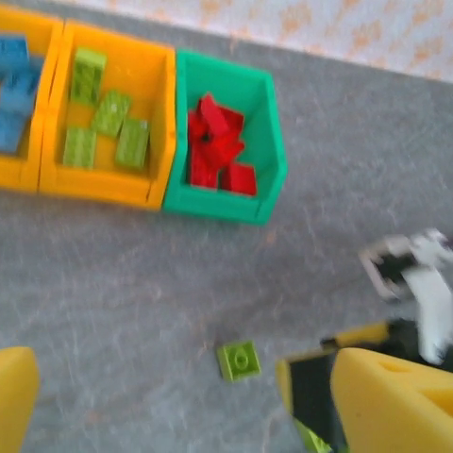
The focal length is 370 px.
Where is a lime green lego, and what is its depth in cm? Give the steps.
Position in the image: (239, 362)
Edge pixels: (220, 365), (256, 355)
Span in the image = sqrt((256 - 220)**2 + (365 - 355)**2) = 37 px
Actual span ~ 3.7 cm
Depth = focal length * actual span / span in the image = 370 * 3.7 / 37 = 37.0 cm
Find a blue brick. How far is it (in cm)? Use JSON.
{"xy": [7, 126], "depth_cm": 37.4}
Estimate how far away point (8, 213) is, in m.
0.36
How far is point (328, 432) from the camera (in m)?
0.23
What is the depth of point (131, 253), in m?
0.39
